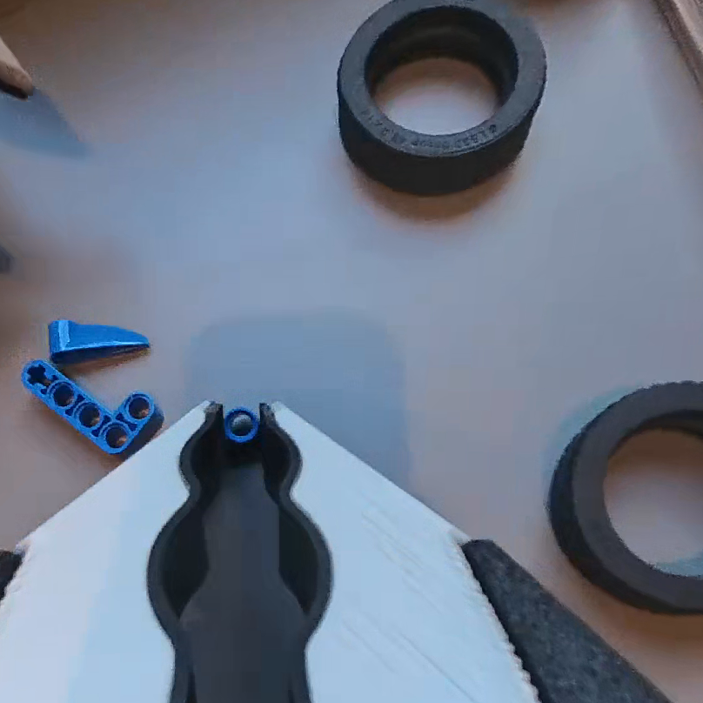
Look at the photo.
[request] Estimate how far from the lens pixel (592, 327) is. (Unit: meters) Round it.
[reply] ~0.16 m.
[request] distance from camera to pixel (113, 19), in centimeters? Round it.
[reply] ~19 cm.
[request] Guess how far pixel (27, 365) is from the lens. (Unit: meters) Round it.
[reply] ~0.15 m.
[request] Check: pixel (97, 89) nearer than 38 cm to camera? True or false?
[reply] True.
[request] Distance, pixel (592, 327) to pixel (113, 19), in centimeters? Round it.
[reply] ~14 cm.
